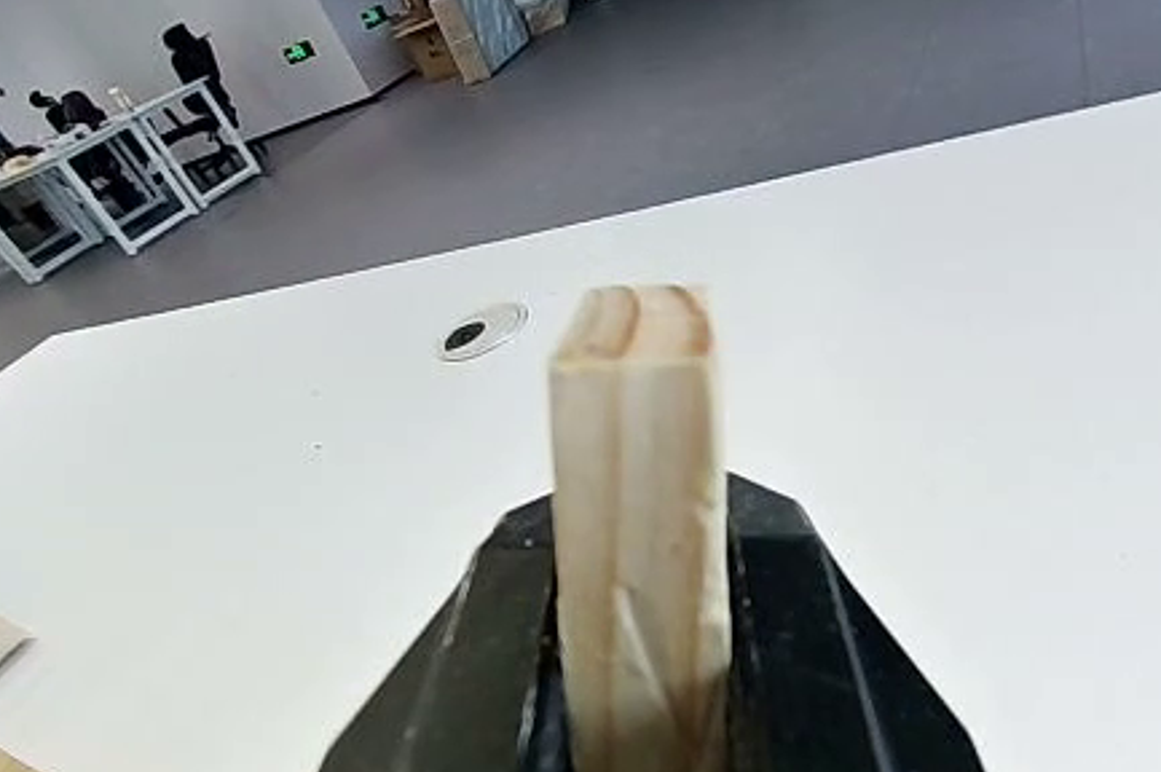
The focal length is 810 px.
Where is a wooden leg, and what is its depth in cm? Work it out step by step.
Pixel: (639, 475)
Endpoints: (566, 680), (724, 673)
Size in pixels = √((724 − 566)² + (680 − 673)²) = 158 px
Real size ≈ 1.2 cm
Depth = focal length × real size / size in pixels = 810 × 1.2 / 158 = 6.2 cm
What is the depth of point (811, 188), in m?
0.47
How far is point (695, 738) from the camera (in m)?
0.06
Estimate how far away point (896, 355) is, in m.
0.34
